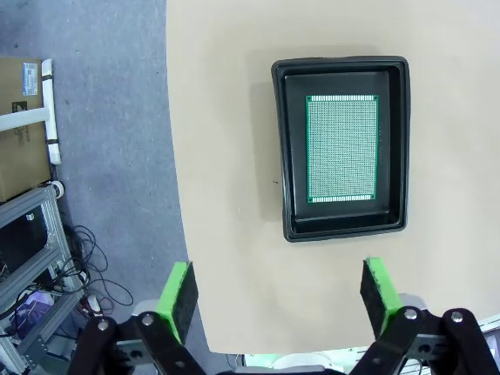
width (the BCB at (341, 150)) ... 8 cm.
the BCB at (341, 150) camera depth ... 34 cm.
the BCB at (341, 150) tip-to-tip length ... 12 cm.
